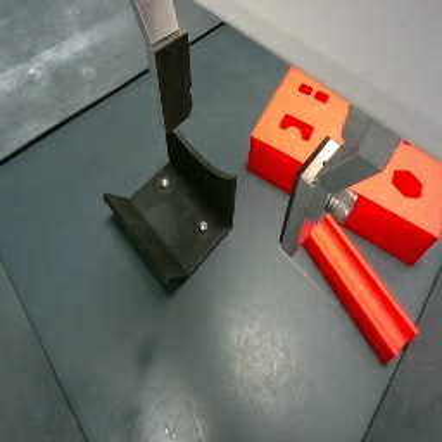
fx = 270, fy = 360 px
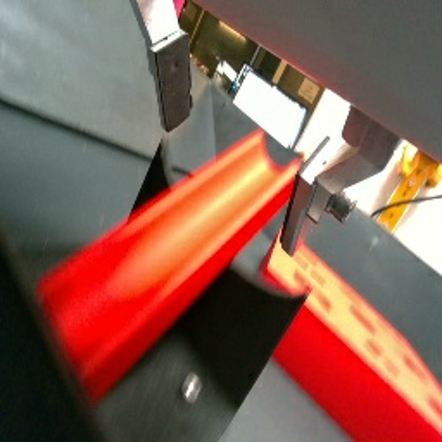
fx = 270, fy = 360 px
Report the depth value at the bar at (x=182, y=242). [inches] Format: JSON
{"answer_in": 5.5}
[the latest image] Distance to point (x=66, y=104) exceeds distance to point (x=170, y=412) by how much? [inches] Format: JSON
{"answer_in": 7.1}
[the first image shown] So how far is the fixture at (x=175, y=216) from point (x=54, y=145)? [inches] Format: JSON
{"answer_in": 8.7}
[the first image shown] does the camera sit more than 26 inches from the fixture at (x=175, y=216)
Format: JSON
{"answer": false}
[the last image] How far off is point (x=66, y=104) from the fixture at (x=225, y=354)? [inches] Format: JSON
{"answer_in": 11.1}
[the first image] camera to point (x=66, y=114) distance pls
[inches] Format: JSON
{"answer_in": 16.7}
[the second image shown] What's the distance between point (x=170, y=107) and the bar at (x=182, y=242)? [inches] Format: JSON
{"answer_in": 2.5}
